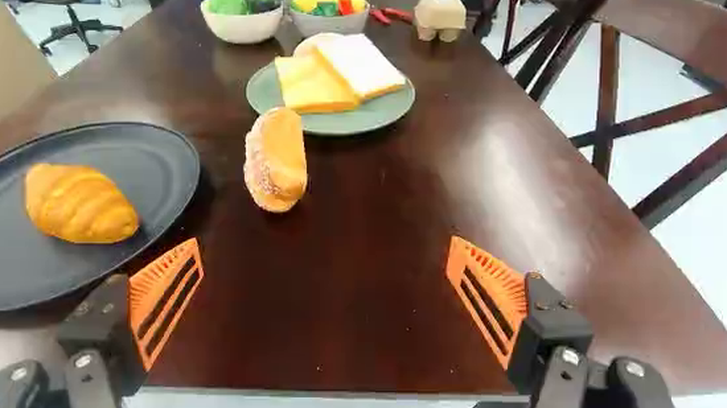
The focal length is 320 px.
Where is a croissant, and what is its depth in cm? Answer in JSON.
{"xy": [82, 204], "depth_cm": 25.1}
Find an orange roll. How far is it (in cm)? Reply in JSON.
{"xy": [276, 163], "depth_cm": 29.5}
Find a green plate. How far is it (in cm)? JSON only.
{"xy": [377, 114], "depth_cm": 44.8}
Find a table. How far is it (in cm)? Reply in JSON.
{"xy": [353, 305], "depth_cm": 25.3}
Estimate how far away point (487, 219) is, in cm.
31.9
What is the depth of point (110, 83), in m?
0.521
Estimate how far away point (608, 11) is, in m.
0.563
